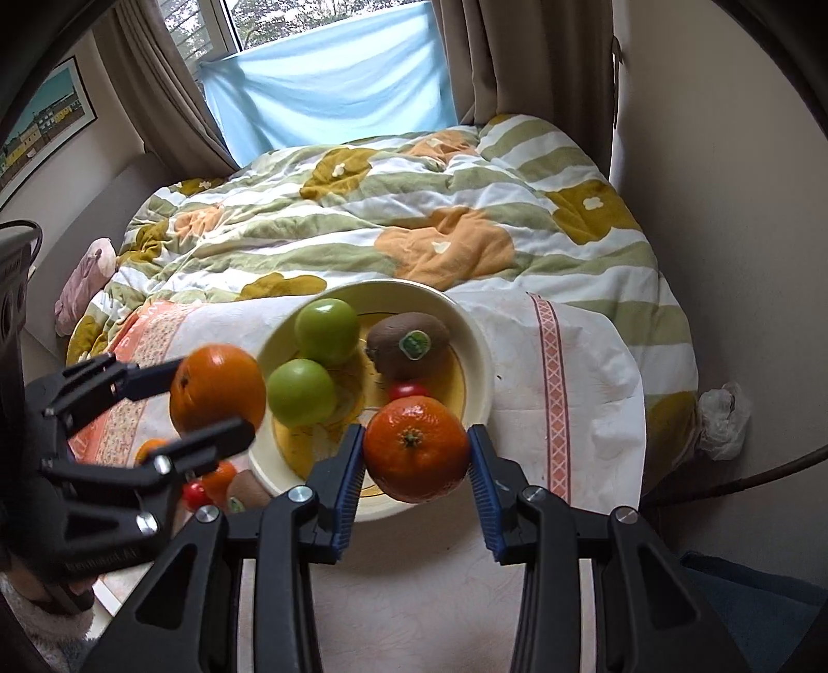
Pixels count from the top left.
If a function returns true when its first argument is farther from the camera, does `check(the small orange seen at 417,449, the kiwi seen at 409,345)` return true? No
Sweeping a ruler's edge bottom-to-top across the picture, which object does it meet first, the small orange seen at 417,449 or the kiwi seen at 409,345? The small orange
